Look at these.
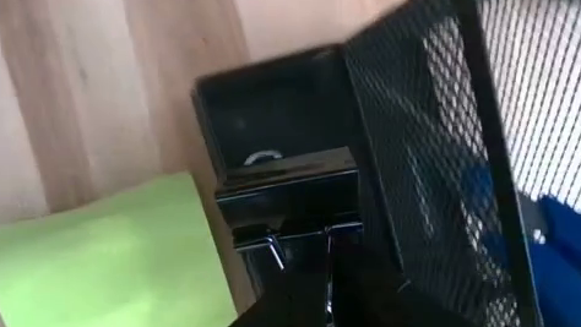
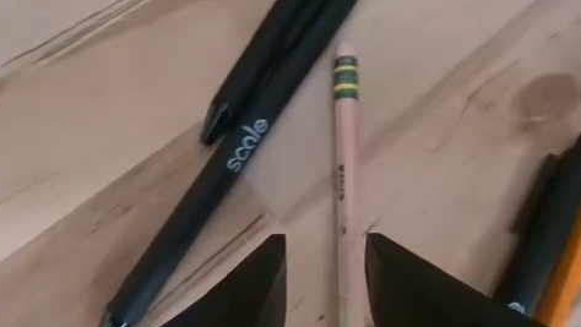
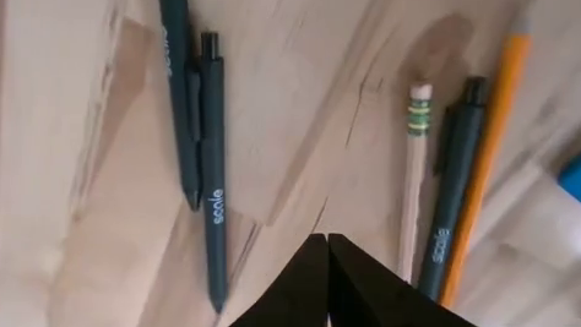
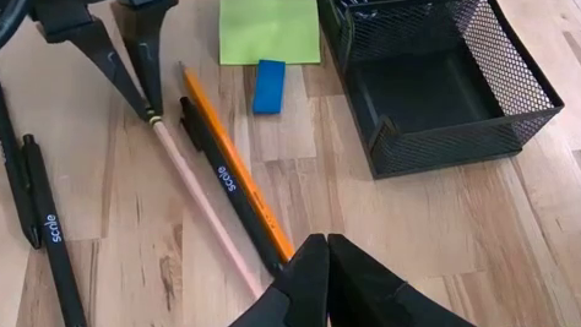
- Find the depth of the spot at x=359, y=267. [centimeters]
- The distance from the camera to the spot at x=359, y=267 is 8.1 cm.
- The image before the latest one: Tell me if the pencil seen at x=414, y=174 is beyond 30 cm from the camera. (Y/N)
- N.
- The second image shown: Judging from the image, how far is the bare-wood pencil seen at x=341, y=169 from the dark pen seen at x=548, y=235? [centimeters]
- Measured point to point, the bare-wood pencil seen at x=341, y=169 and the dark pen seen at x=548, y=235 are 6.9 cm apart.
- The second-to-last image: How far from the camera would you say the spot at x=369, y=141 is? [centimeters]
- The camera is separated from the spot at x=369, y=141 by 16.7 cm.
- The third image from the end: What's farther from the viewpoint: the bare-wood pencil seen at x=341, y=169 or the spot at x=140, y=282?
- Of the bare-wood pencil seen at x=341, y=169 and the spot at x=140, y=282, the camera is farther from the bare-wood pencil seen at x=341, y=169.
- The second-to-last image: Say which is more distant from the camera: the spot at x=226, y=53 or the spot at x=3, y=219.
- Comparing the spot at x=226, y=53 with the spot at x=3, y=219, the object at greater depth is the spot at x=3, y=219.
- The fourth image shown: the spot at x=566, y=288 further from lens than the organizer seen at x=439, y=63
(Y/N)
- N.
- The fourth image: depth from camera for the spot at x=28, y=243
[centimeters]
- In camera coordinates, the spot at x=28, y=243 has a depth of 22.9 cm.
